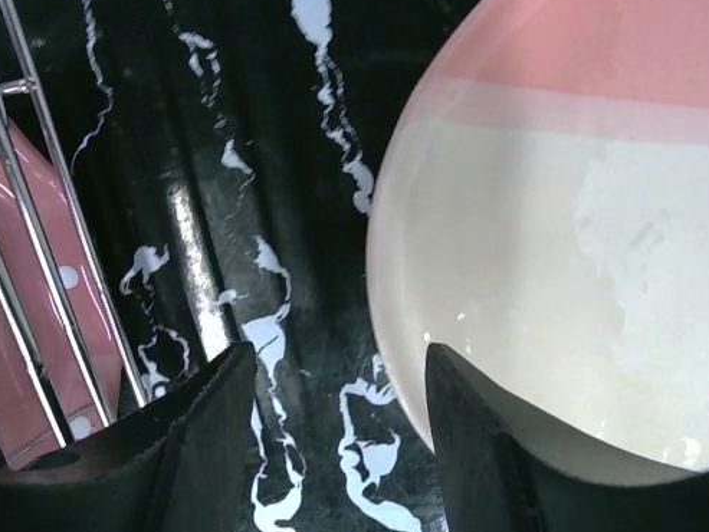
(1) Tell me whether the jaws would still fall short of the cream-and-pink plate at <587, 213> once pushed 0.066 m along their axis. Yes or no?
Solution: no
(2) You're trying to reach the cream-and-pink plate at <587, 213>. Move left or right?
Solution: Should be right.
